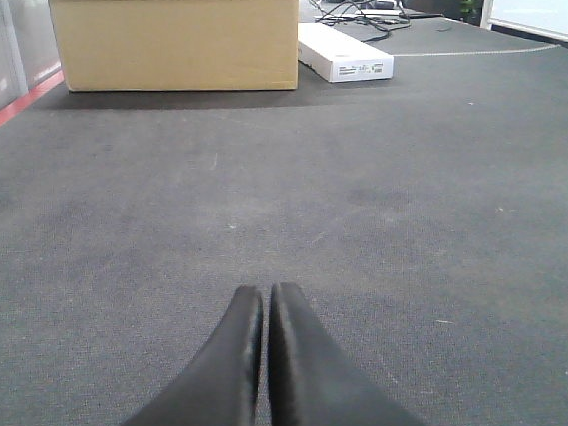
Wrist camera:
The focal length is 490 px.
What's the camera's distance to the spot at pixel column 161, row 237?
47.0 centimeters
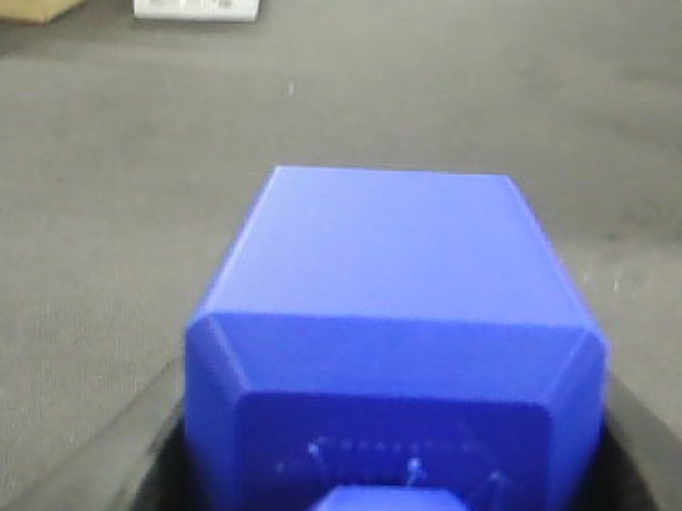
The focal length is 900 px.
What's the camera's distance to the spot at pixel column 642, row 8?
113.4 centimeters
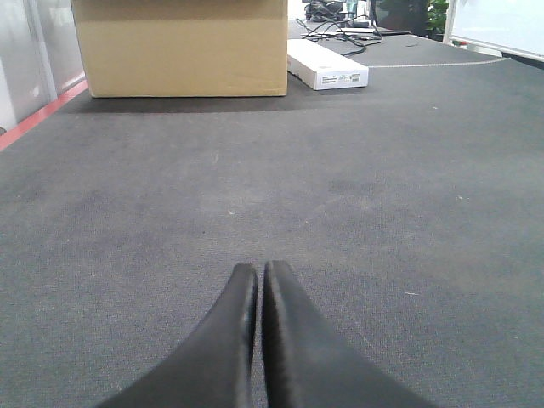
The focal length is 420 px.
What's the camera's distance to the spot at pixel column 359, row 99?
94.0 centimeters
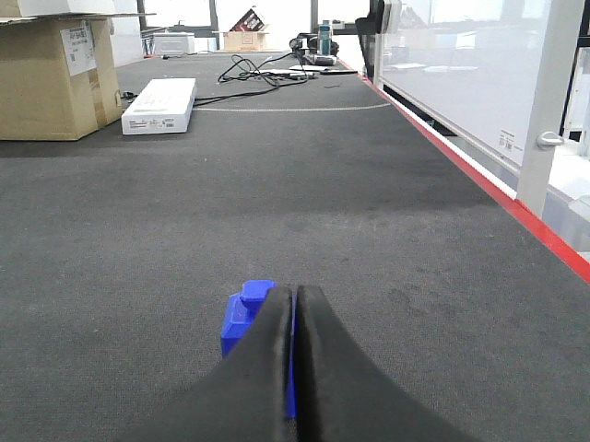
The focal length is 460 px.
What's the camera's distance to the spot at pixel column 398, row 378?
34.1 centimeters
